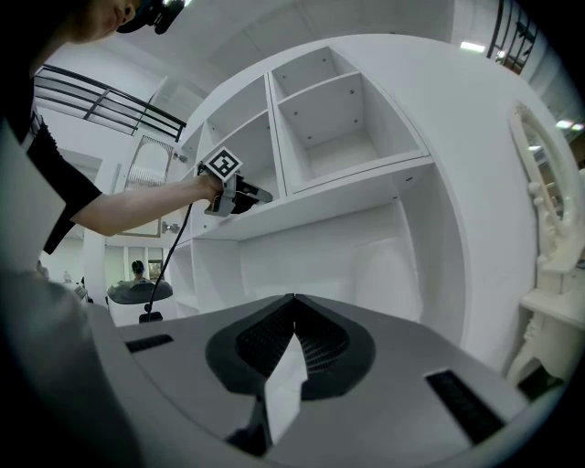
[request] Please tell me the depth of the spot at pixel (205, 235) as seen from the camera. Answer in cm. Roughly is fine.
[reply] 43 centimeters.
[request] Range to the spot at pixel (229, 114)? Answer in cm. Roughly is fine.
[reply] 56 centimeters.
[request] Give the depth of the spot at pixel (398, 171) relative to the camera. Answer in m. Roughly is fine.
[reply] 0.19 meters.
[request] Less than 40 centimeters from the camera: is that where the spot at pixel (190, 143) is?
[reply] No.
